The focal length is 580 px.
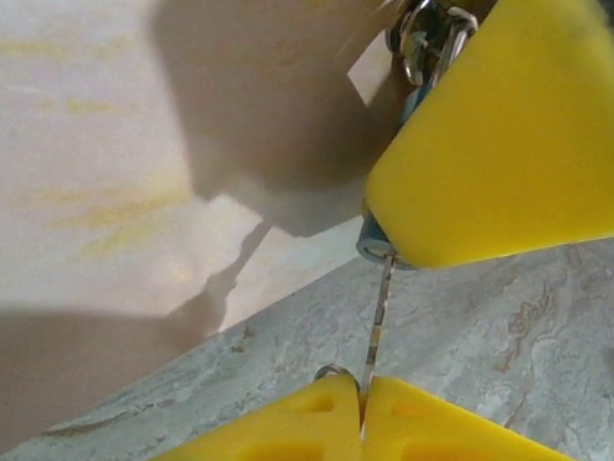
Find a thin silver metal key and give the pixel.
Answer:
[377,328]

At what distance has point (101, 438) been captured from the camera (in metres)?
0.177

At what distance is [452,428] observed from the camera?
7.3cm

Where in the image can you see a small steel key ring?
[430,28]

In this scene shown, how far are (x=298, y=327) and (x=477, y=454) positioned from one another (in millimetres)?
160

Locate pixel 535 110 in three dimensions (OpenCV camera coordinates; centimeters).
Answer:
(2.8, -1.5, 6.7)

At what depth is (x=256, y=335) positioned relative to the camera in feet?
0.713

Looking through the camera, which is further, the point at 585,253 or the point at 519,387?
the point at 585,253

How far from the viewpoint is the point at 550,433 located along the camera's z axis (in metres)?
0.260

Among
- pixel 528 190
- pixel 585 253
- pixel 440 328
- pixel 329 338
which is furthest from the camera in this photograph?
pixel 585 253

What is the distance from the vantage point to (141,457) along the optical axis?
0.180 metres

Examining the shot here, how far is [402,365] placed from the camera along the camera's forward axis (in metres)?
0.241

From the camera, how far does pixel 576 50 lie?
0.205 ft

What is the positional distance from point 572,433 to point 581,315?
0.246ft

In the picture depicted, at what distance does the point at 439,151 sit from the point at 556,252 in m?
0.290

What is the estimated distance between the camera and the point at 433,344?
0.255 m

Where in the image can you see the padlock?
(376, 239)

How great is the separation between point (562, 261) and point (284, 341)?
0.197 meters

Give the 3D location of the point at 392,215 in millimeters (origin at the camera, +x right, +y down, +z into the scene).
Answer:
(13, -2, 87)

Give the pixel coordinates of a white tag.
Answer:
[369,72]

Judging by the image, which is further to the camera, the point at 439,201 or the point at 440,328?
the point at 440,328
